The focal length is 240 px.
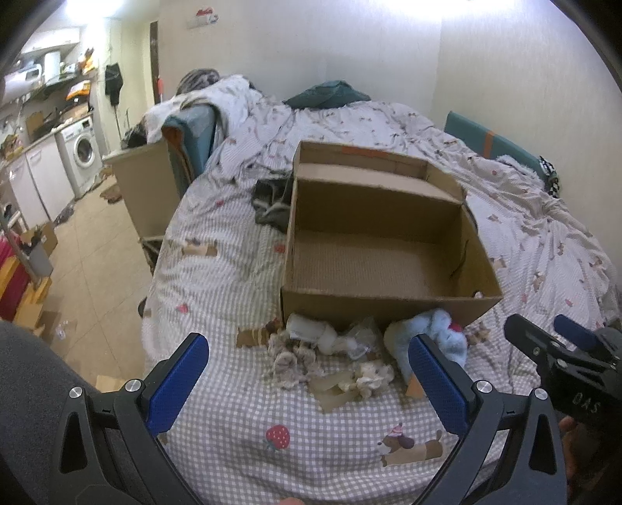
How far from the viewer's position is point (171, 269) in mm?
381

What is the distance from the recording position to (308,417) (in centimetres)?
19.9

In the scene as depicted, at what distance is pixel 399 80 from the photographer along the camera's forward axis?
131.4cm

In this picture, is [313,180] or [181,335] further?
[313,180]

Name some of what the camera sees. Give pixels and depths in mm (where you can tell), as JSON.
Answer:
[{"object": "cardboard panel", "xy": [150, 194], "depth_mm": 763}, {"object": "light blue plush", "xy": [447, 338], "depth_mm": 218}, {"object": "checked bedspread", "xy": [272, 420], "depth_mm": 190}, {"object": "washing machine", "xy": [82, 155]}, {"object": "white roll", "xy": [307, 326], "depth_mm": 266}]

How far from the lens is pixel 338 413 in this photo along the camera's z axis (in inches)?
8.13

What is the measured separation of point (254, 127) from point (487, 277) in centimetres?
88.1

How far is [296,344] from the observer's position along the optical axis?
0.276 m

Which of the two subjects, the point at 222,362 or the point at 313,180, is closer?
the point at 222,362

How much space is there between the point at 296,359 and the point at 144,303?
94.7cm

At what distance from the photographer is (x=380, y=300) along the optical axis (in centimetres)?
23.3

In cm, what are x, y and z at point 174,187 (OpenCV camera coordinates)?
(-48.6, -27.8, 74.3)

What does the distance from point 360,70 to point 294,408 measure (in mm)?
1902

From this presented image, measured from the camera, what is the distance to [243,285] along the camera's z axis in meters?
0.347

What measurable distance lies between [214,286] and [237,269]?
51mm

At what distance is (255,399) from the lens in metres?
0.213

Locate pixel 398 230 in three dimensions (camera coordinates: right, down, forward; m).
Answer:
(0.159, -0.060, 0.399)
